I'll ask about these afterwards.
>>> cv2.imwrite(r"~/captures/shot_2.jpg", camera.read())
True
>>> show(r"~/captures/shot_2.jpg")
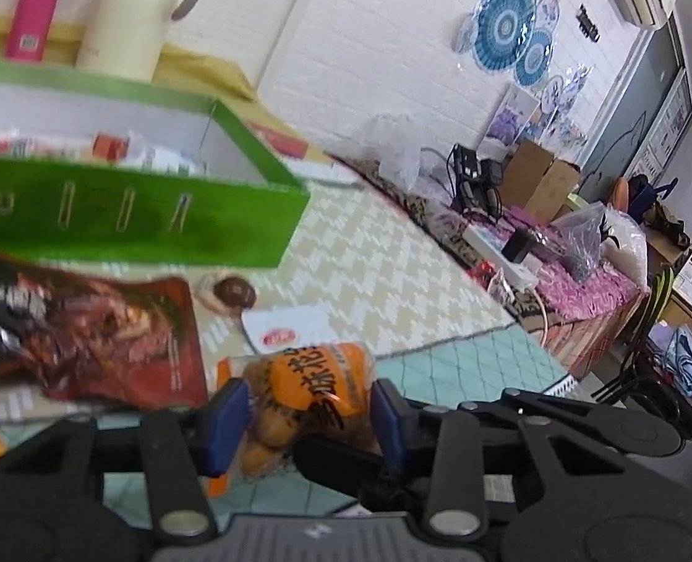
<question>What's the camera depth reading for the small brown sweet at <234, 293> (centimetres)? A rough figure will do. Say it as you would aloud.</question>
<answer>twenty-nine centimetres</answer>
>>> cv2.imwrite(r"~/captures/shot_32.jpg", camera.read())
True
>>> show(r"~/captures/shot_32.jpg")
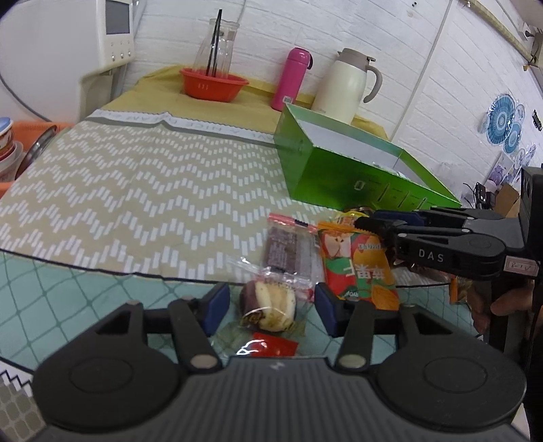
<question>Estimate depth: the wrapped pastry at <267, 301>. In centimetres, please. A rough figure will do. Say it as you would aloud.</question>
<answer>fourteen centimetres</answer>
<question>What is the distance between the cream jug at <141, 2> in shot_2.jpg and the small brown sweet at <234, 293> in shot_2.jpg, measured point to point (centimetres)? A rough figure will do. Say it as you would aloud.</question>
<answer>fifty-two centimetres</answer>
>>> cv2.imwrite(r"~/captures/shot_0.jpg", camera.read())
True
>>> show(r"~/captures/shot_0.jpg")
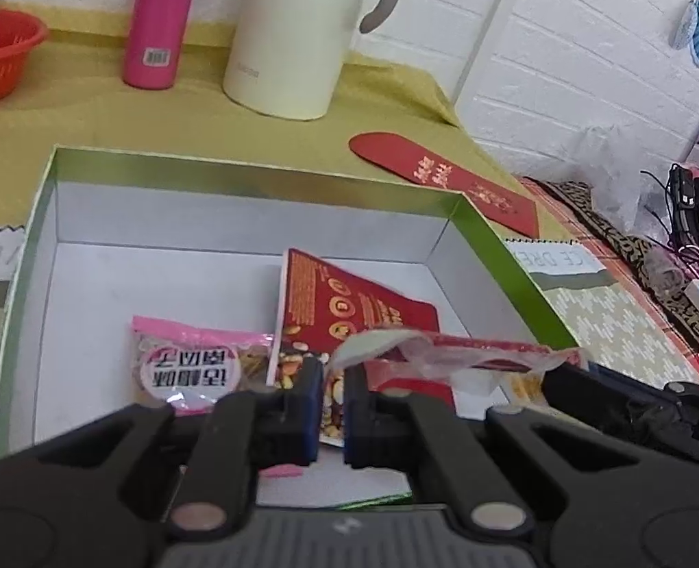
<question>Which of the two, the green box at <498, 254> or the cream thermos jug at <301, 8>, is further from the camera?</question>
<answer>the cream thermos jug</answer>
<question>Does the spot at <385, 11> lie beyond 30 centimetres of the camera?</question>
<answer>yes</answer>
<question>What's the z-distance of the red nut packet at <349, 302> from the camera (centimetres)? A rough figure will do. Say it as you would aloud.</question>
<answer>thirty centimetres</answer>
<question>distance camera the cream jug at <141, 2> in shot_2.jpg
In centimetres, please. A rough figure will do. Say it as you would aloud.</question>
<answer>fifty-three centimetres</answer>
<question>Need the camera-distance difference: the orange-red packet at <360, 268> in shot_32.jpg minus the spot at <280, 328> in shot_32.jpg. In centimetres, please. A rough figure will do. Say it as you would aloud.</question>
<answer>six centimetres</answer>
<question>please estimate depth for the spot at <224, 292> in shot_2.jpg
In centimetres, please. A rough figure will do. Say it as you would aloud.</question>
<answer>twenty-nine centimetres</answer>
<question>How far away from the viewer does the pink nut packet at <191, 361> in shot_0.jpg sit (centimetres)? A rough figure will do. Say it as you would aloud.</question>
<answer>twenty-one centimetres</answer>
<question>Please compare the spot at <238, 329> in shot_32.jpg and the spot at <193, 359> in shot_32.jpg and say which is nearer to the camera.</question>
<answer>the spot at <193, 359> in shot_32.jpg</answer>
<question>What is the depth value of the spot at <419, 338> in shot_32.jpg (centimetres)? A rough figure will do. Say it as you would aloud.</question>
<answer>six centimetres</answer>
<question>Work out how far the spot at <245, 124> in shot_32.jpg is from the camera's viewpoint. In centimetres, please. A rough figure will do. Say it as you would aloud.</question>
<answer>forty-six centimetres</answer>
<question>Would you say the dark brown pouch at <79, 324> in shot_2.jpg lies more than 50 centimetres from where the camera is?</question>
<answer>no</answer>
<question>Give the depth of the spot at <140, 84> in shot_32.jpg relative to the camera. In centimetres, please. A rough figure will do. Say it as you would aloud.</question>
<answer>fifty-two centimetres</answer>
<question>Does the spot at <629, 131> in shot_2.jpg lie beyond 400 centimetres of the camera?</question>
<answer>no</answer>
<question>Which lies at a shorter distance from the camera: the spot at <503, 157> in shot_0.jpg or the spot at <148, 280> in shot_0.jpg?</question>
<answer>the spot at <148, 280> in shot_0.jpg</answer>
